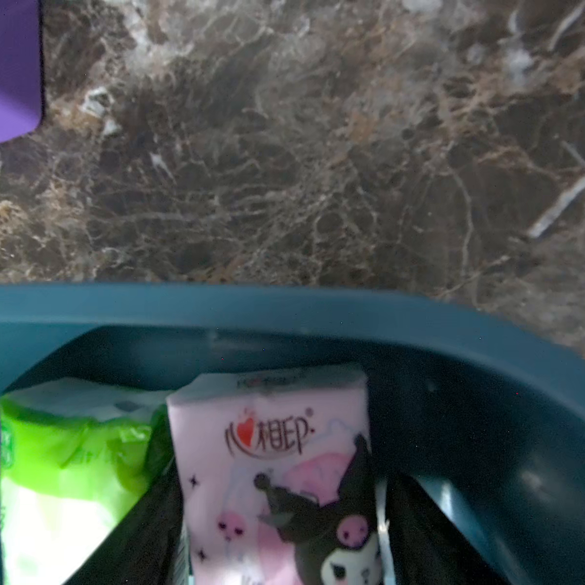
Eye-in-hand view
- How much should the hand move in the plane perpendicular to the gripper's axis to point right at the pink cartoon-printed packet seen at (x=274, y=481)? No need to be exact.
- Just 2 millimetres to the left and 22 millimetres up.
